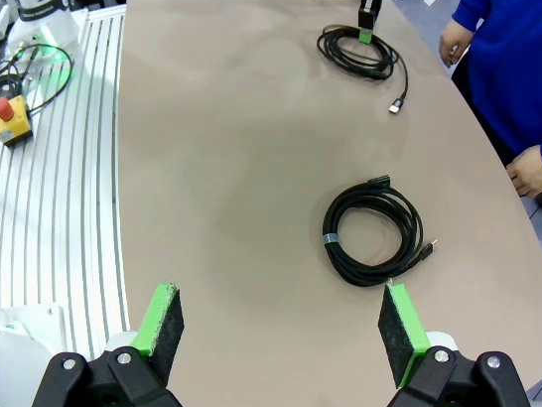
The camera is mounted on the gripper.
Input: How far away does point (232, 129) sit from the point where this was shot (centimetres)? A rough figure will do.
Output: 49 cm
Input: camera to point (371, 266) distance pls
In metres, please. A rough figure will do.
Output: 0.41 m
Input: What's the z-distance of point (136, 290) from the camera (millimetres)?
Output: 380 mm
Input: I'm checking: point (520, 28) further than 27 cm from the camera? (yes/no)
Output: Yes
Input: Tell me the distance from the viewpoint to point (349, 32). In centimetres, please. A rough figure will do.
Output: 62 cm
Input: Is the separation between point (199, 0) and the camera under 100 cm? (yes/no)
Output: Yes
